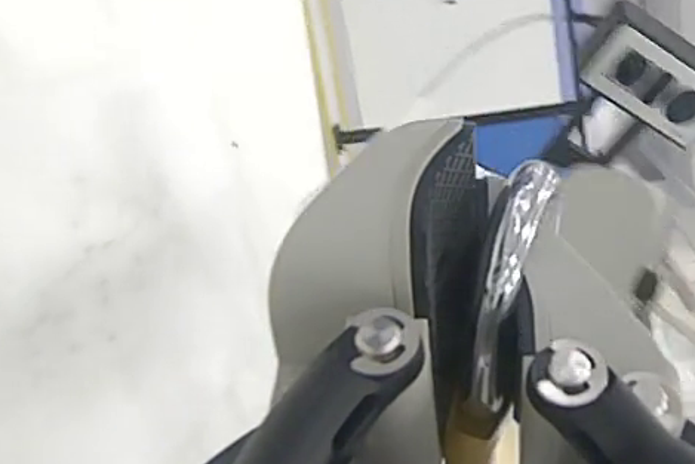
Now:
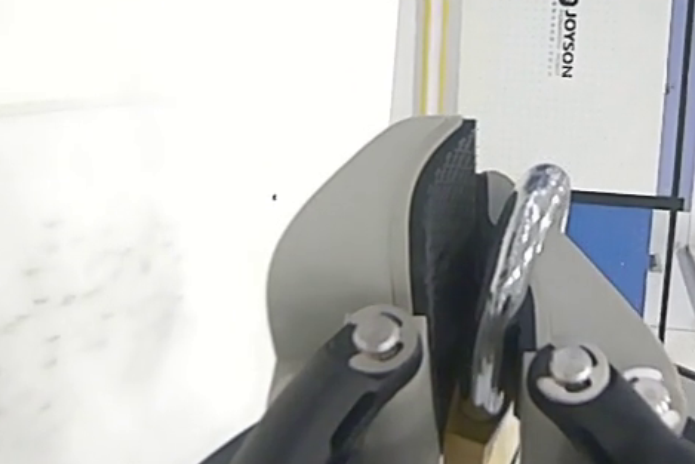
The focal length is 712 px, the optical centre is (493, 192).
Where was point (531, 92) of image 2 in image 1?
[419, 25]
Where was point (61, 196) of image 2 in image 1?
[77, 155]
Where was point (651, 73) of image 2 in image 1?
out of view
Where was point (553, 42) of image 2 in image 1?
out of view
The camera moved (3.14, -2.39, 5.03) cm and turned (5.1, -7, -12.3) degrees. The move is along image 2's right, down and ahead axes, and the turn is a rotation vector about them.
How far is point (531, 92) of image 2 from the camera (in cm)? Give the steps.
Same point in image 1: (419, 25)
Lens distortion: small
With the camera's turn undone = (419, 25) rotated by (-5.1, 7, 12.3) degrees = (536, 88)
Parallax in x = 536 - 531 = 5 px, too small to triangulate
Depth by eye ~ 317.0 cm
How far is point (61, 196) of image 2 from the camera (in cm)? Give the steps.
Same point in image 1: (77, 155)
Lens distortion: too large to triangulate
Depth by eye ~ 27.2 cm
